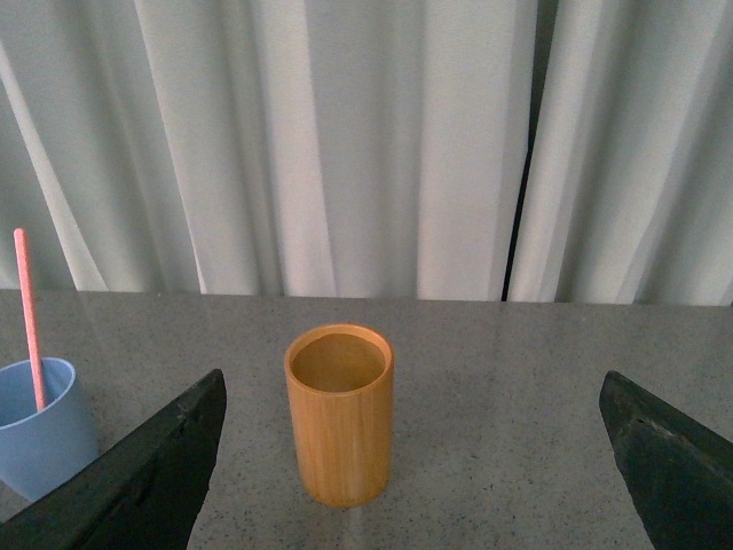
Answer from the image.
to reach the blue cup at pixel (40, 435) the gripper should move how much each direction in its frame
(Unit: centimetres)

24.8 cm to the left, 19.5 cm down and 15.3 cm forward.

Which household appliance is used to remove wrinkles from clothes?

An iron

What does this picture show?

An orange cup and a light blue cup with a pink stick in it stand on a grey surface in front of pale curtains, with dark gripper jaws at both sides.

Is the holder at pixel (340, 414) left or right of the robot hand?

Left.

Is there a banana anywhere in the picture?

No, there isn't.

